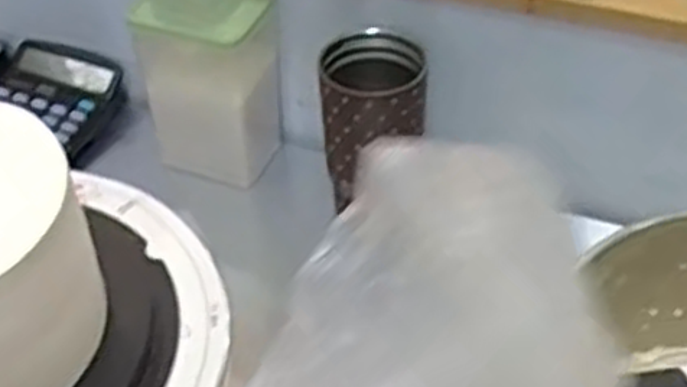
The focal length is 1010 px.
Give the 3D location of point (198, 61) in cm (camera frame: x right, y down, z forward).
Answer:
(-11.8, -10.8, 81.5)

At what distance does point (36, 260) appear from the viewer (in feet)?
1.531

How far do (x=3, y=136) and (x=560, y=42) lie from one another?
392mm

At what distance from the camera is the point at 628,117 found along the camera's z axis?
0.736m

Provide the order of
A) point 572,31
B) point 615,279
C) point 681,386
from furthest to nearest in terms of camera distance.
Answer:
point 572,31 → point 615,279 → point 681,386

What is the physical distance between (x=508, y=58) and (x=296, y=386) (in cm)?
56.0

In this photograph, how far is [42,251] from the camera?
1.540 ft

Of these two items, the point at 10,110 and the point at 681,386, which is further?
the point at 10,110

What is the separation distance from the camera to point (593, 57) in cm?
72.3

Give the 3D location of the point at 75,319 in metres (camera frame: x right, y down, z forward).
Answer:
(-0.136, 0.064, 0.517)

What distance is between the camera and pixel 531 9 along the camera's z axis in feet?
2.360

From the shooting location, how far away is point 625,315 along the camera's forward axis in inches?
22.30

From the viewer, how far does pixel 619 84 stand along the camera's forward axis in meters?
0.728

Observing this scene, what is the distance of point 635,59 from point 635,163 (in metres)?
0.080

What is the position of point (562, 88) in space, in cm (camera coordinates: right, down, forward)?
(16.1, -7.7, 73.7)

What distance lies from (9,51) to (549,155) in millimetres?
520

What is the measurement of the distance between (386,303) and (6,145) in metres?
0.397

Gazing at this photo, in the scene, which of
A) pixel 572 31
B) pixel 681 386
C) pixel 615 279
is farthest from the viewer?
pixel 572 31

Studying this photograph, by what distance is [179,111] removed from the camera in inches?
33.18

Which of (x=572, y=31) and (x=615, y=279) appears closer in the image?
(x=615, y=279)

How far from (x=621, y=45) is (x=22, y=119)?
41.5 centimetres

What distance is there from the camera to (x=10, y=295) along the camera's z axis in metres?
0.464
